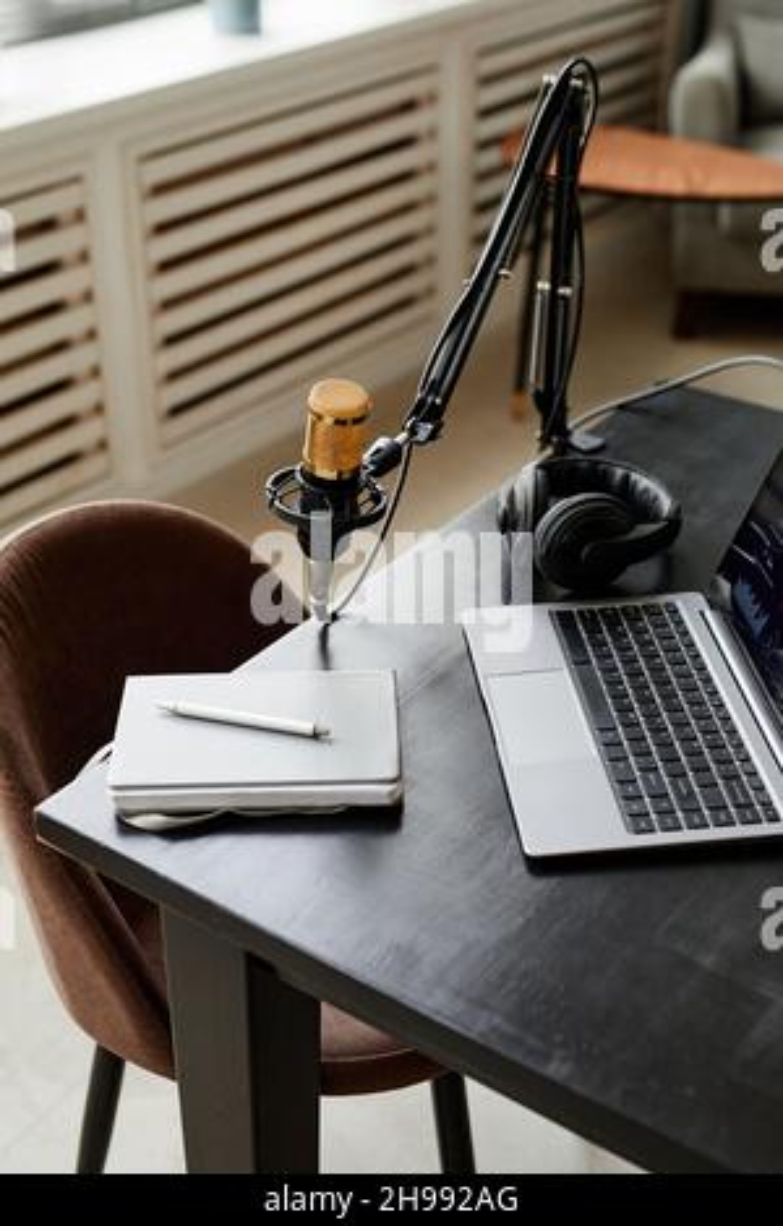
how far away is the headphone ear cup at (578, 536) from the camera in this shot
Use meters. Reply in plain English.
It's 1.90 meters away.
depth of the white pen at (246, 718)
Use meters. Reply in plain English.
It's 1.72 meters away.
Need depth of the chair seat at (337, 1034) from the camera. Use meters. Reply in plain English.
1.88 meters or so.
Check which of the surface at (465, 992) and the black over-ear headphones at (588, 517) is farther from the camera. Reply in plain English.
The black over-ear headphones at (588, 517).
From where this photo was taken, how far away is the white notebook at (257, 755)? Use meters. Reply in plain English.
1.69 meters, roughly.
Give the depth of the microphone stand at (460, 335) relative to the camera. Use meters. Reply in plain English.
It's about 1.75 meters away.
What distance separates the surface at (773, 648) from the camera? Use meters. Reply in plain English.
The surface at (773, 648) sits about 1.78 meters away.
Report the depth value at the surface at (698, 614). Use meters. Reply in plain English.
About 1.89 meters.
